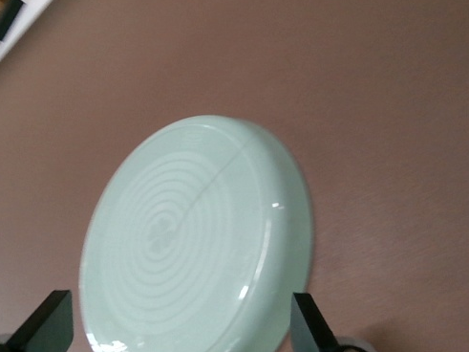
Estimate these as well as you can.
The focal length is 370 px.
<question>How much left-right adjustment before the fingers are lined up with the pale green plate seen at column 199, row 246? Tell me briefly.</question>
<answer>0.7 cm right.</answer>
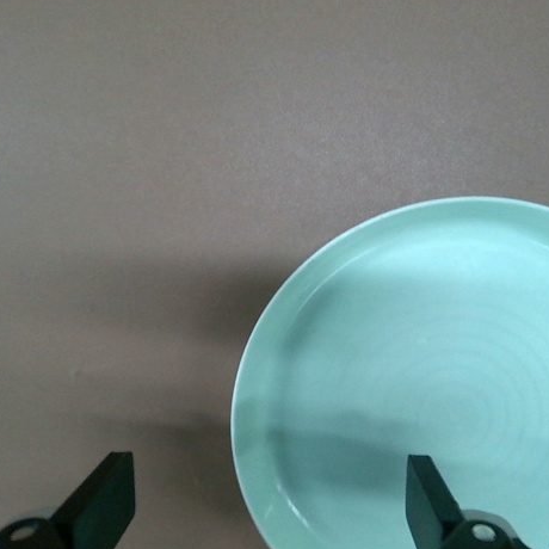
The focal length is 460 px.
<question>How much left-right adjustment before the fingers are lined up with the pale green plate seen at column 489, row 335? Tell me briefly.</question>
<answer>8.8 cm right.</answer>
